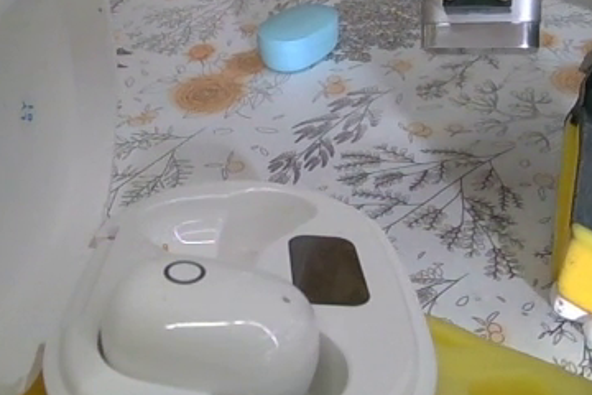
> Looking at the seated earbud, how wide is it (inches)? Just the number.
0.5
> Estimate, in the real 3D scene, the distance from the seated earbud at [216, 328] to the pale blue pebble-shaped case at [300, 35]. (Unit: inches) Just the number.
13.6
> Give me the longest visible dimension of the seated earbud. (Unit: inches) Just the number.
0.8
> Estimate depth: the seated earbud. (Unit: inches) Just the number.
2.4
